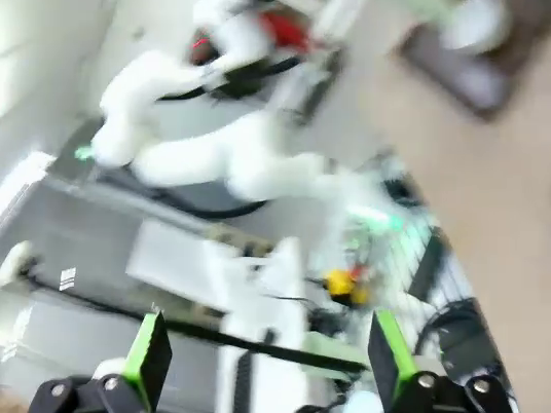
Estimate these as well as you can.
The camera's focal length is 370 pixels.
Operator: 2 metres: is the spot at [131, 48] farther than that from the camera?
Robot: yes
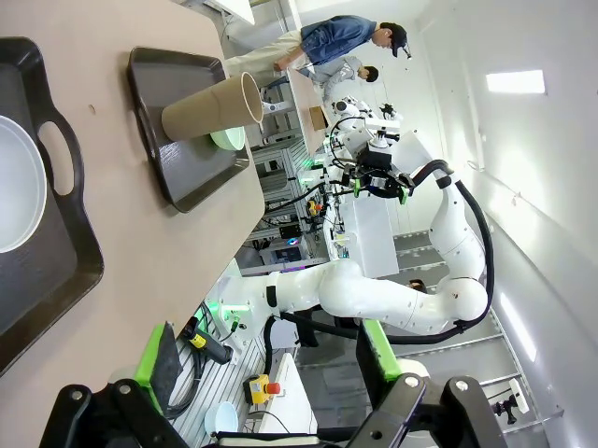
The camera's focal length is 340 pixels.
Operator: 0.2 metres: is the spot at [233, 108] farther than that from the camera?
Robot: yes
